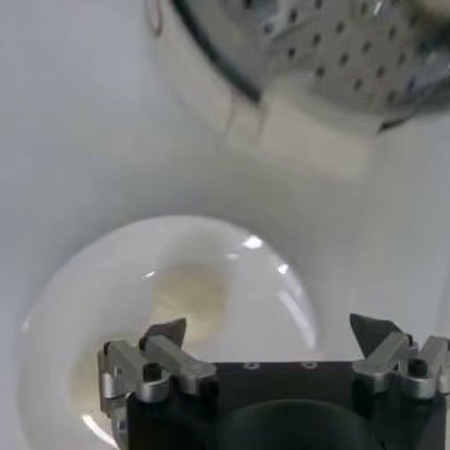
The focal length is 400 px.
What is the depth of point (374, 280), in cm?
52.1
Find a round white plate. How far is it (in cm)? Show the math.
Position in the image: (91, 306)
Edges: (18, 381), (285, 263)
Apparent size = sqrt((285 - 18)^2 + (381 - 263)^2) = 292 px
True size: about 28.9 cm
Depth = focal length * true size / apparent size = 400 * 28.9 / 292 = 39.6 cm
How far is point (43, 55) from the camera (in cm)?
38.4
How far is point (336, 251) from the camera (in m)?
0.500
